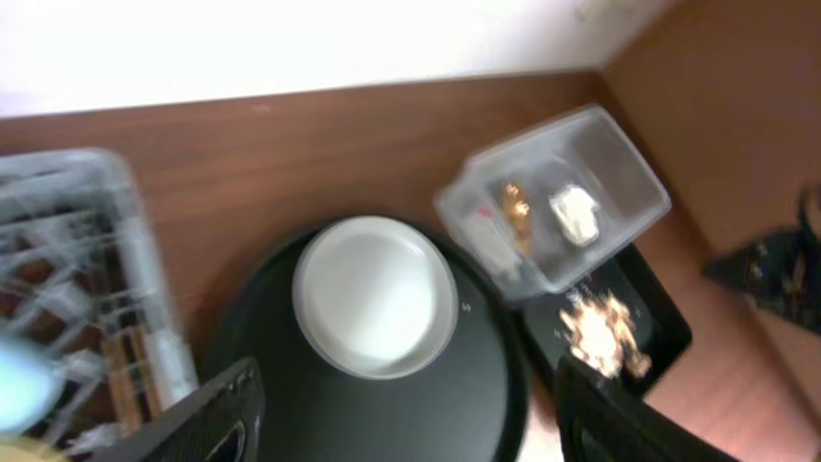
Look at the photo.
1. Before I do anything, I need to know how wide the bowl @ x=375, y=286 is. Use inches. Round it.
about 8 inches
2. depth from camera for the bowl @ x=375, y=286
Use inches. Round it.
about 19 inches
